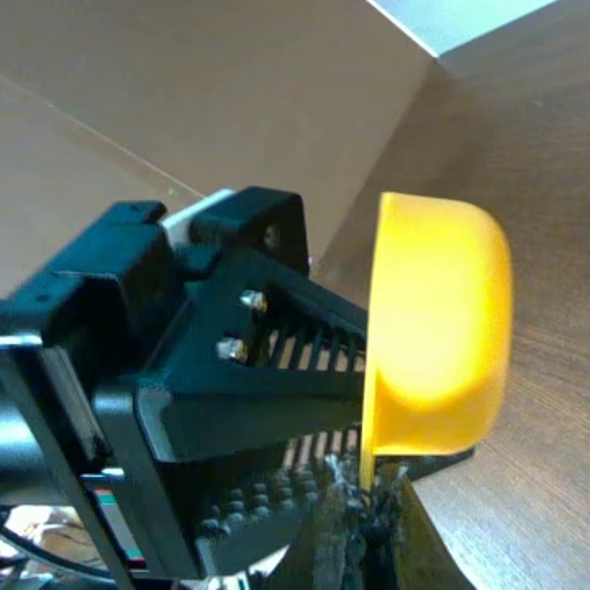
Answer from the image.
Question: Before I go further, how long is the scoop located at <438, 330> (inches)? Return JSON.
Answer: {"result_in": 2.0}

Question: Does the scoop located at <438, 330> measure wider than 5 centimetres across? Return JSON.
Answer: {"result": false}

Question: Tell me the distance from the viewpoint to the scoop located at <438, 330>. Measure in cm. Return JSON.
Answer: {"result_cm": 9.6}

